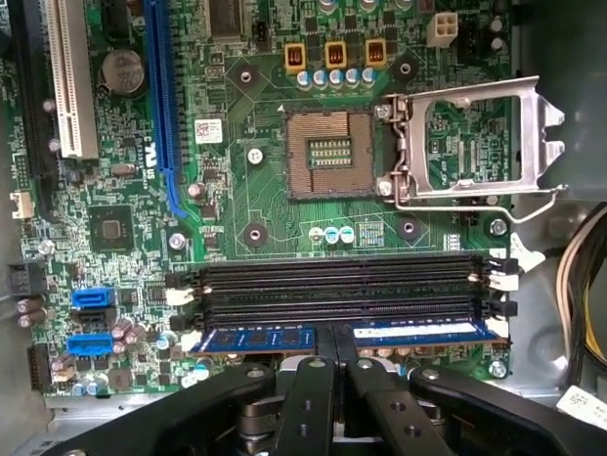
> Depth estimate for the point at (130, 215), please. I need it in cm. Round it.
19 cm from the camera.
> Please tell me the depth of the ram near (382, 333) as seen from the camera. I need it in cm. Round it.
Its depth is about 17 cm.
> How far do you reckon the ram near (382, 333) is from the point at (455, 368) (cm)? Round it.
The distance is about 5 cm.
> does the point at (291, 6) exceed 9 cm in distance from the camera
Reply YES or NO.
YES
